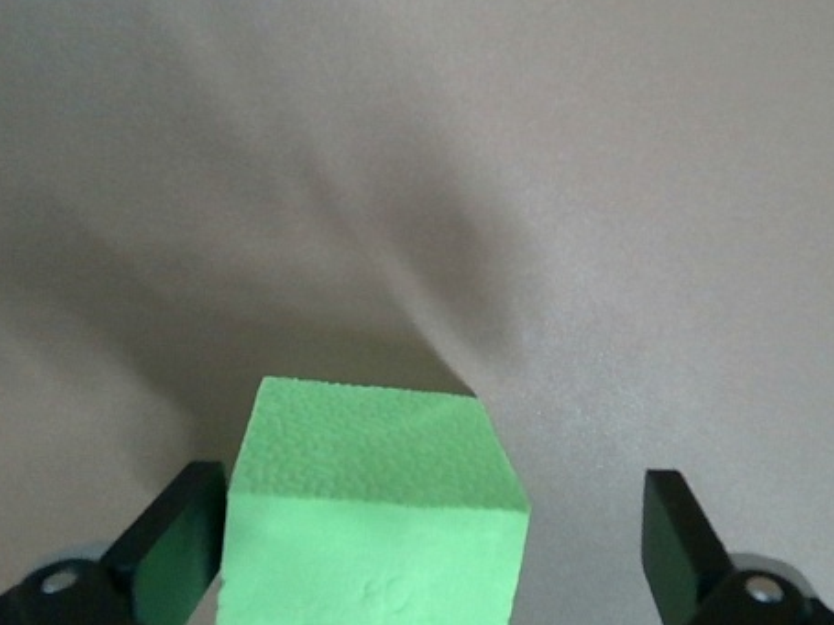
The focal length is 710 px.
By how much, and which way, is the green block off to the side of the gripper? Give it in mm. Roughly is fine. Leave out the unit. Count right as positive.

-9

